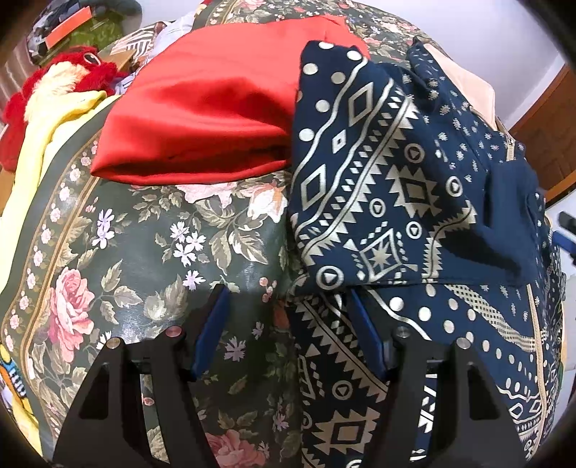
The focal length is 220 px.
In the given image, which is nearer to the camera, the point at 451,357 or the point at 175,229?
the point at 451,357

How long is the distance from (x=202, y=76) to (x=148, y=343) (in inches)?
6.17

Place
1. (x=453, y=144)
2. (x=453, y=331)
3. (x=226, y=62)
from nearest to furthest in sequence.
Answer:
(x=453, y=331)
(x=226, y=62)
(x=453, y=144)

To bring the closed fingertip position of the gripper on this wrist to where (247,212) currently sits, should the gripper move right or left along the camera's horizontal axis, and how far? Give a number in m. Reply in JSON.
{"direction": "left", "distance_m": 0.027}

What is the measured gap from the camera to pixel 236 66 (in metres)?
0.123

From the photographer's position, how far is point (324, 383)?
100 millimetres

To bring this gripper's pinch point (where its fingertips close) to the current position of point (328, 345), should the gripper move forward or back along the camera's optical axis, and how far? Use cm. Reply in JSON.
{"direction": "back", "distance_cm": 2.2}

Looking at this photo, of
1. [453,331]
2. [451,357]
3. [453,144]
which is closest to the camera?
[451,357]

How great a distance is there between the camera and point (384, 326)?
0.253 ft

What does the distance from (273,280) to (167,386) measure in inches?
3.61

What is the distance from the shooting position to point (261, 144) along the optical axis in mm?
145

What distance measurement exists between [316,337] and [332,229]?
0.062 meters

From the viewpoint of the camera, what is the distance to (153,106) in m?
0.108

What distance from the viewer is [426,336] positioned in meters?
0.090

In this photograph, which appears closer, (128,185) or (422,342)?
(422,342)

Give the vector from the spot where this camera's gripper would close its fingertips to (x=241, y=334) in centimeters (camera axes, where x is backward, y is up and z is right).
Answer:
(1.6, -2.3, -2.6)

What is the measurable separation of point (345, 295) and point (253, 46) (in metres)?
0.230

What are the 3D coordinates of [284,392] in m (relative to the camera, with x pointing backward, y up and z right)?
(-0.113, -0.101, -0.002)

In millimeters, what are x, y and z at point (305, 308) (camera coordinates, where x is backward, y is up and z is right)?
(-126, -45, 10)

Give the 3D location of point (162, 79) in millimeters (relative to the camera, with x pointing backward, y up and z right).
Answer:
(-111, 110, -90)

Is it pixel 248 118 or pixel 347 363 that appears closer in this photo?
pixel 347 363

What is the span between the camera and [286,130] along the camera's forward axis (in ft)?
0.454

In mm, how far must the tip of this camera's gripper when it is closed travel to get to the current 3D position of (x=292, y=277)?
11

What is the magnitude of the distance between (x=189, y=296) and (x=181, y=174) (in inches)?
3.55

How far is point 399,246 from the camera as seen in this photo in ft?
0.359

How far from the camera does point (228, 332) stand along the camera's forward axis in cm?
11.1

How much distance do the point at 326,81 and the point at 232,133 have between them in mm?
67
